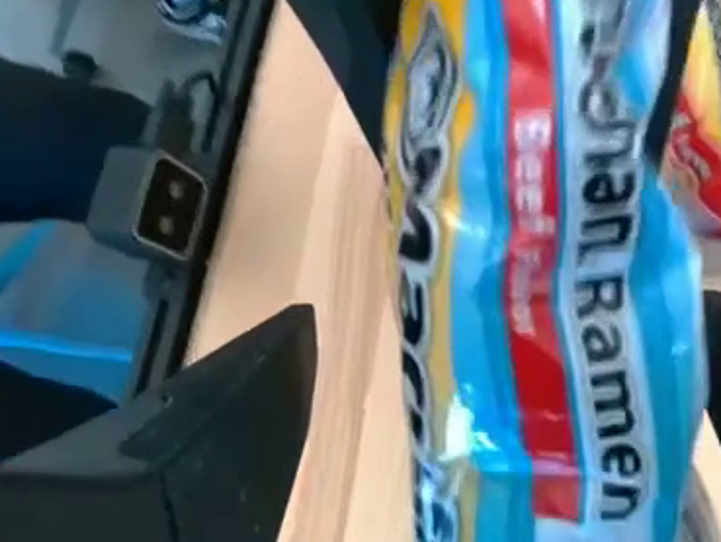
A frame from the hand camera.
Calculate the end-effector-frame translation, excluding approach, that aligns the gripper with the blue-and-yellow plastic Maruchan packet at <544, 255>.
0.1 cm to the right, 2.9 cm up
